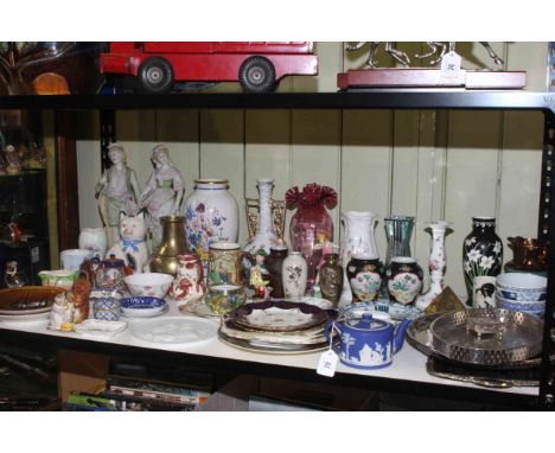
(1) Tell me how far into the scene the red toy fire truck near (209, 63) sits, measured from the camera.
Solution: 2.4 metres.
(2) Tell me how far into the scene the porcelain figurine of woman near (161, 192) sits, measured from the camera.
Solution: 2.7 metres.
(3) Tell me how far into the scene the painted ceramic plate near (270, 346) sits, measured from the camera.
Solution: 2.2 metres.
